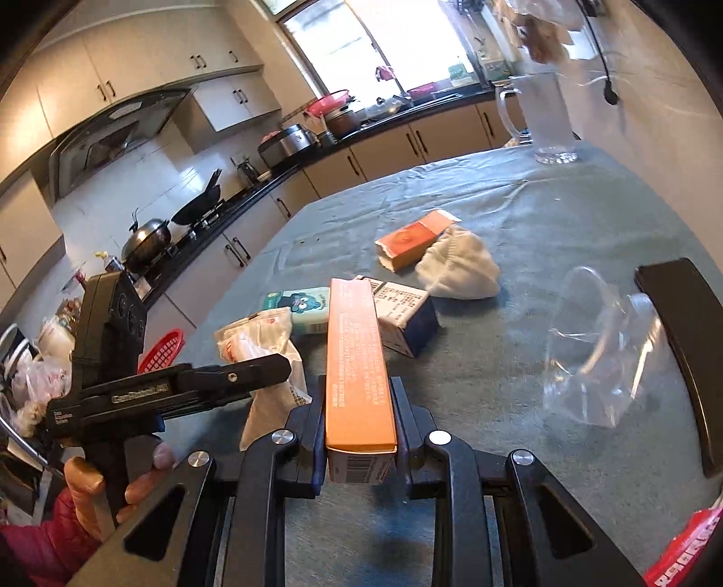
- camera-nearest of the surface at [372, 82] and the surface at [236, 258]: The surface at [236, 258].
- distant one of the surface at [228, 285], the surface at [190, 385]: The surface at [228, 285].
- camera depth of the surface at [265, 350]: 19.8 centimeters.
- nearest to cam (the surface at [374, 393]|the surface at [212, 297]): The surface at [374, 393].
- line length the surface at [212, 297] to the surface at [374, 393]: 113.6 centimeters.
